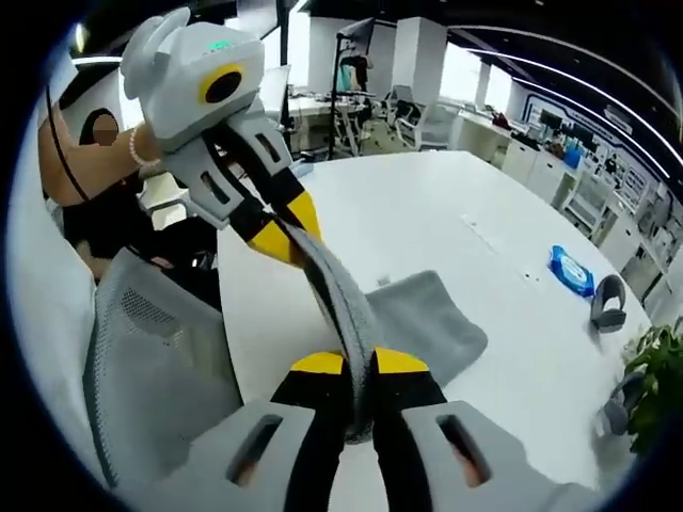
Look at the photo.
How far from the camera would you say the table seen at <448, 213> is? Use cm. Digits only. 55.6
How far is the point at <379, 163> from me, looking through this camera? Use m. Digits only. 0.773
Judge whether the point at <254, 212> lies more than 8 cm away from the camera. yes
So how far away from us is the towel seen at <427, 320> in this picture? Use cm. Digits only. 32.7
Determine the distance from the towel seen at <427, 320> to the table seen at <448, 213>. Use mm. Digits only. 336
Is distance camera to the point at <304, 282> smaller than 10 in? no
